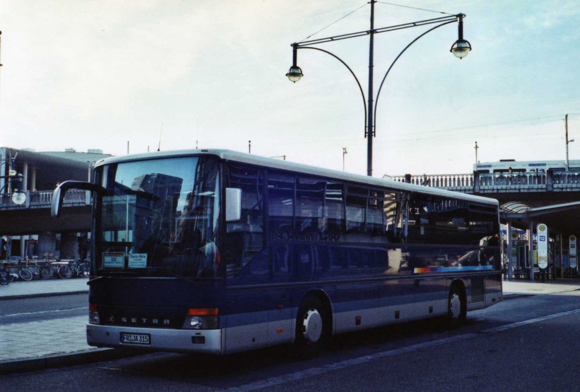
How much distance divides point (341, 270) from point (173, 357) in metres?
2.86

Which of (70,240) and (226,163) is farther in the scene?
(70,240)

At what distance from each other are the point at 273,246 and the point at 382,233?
3.28m

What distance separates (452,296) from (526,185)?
33.9 m

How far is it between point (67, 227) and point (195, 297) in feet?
193

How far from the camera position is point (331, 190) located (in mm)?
11000

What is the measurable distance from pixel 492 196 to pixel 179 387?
140 ft

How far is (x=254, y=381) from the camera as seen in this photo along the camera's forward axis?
8414 millimetres

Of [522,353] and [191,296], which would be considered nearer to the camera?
[191,296]

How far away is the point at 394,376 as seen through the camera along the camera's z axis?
8.62 meters

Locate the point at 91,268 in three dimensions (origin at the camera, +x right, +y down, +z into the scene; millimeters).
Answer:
(-2576, 935, 9227)

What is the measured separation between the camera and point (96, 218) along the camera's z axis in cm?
930

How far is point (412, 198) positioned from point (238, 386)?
6406mm

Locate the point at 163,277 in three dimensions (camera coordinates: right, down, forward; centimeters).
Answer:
(-152, 98, 853)

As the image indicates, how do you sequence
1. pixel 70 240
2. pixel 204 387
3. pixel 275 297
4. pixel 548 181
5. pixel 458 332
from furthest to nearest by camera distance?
pixel 70 240 > pixel 548 181 > pixel 458 332 > pixel 275 297 > pixel 204 387

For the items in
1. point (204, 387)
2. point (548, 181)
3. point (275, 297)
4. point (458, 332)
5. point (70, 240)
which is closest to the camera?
point (204, 387)

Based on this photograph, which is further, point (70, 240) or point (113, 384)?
point (70, 240)

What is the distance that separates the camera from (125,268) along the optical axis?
29.0ft

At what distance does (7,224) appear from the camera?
6291 centimetres

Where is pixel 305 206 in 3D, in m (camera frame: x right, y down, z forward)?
(0.23, 0.15, 10.36)

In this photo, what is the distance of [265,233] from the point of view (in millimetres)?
9398

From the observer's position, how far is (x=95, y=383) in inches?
320

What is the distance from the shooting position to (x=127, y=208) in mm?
8977
